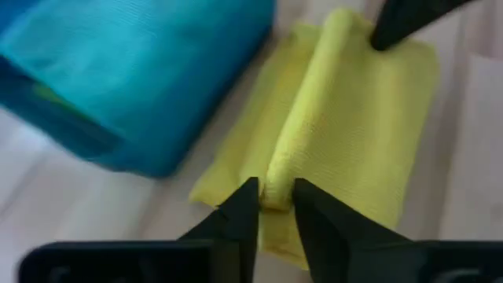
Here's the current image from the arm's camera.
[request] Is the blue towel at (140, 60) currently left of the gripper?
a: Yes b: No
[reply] a
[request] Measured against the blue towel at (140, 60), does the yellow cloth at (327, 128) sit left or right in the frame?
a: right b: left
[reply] a
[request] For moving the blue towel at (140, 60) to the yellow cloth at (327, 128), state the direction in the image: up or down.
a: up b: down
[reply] b
